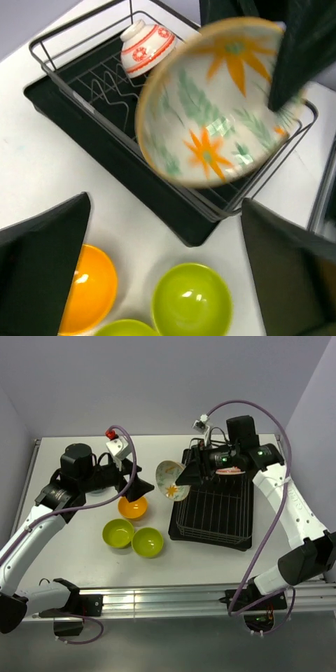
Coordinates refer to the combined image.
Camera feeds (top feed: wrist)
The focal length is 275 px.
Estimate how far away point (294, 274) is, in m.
0.08
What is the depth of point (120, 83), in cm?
52.0
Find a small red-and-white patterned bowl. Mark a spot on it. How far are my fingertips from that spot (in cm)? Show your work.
Where the fingertips would meet: pixel (164, 202), depth ≈ 14.9 cm
Small red-and-white patterned bowl: pixel (147, 48), depth ≈ 44.7 cm
Ahead = object depth − fingertip depth = 44.7 − 14.9 = 29.8 cm
Right of the fingertips ≈ -4.0 cm
Down from the fingertips ≈ -21.7 cm
Straight-line distance = √(ahead² + right² + down²) = √(29.8² + (-4.0)² + (-21.7)²) = 37.1 cm
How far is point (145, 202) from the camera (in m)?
0.44
